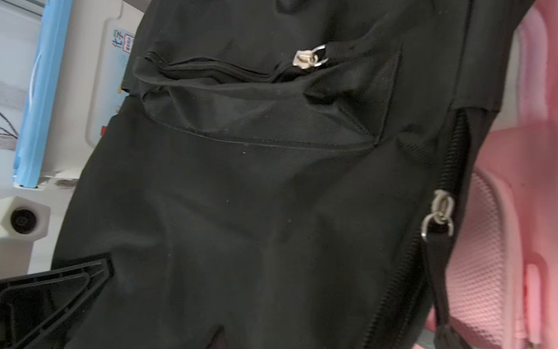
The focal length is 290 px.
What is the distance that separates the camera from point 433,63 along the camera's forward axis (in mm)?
121

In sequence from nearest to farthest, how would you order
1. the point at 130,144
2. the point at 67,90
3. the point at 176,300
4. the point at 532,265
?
1. the point at 532,265
2. the point at 176,300
3. the point at 130,144
4. the point at 67,90

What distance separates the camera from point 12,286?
22.8 centimetres

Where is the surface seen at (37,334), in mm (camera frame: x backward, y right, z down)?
(-219, -157, 99)

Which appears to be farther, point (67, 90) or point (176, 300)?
point (67, 90)

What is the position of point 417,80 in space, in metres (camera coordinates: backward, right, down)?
(-0.127, 0.065, -0.041)

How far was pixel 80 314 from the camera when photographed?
0.232 meters

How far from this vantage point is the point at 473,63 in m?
0.107

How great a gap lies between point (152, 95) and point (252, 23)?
0.118m

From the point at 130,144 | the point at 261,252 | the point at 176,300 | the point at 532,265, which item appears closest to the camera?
the point at 532,265

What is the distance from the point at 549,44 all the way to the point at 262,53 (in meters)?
0.160

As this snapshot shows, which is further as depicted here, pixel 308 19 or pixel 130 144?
pixel 130 144

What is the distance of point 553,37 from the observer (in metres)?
0.116

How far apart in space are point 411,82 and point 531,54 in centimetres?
6.0

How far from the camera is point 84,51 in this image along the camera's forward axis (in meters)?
0.528

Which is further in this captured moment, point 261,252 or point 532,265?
point 261,252

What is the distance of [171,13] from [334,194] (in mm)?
259

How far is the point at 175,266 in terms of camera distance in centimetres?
24.0

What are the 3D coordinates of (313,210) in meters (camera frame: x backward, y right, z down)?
(-0.152, 0.019, 0.018)

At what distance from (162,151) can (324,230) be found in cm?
18.8

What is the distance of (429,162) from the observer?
11.5cm

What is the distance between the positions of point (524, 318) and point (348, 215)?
89mm

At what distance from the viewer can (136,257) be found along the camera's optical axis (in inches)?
10.19
